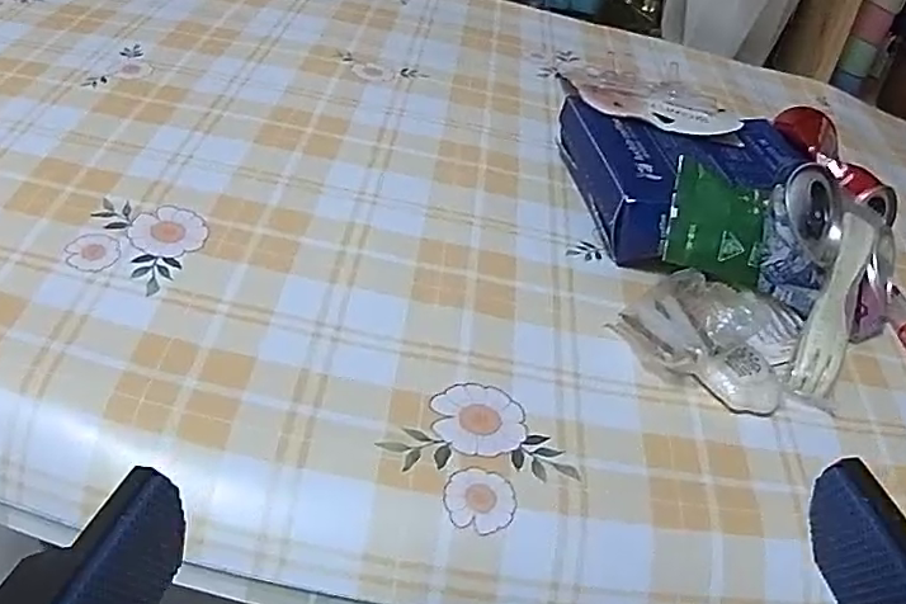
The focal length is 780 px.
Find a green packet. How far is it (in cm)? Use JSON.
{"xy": [711, 222], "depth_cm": 37.5}
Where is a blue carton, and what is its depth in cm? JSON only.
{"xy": [619, 160], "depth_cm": 41.4}
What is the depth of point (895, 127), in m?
0.732
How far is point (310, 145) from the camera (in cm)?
43.6
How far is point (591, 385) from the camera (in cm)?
33.5
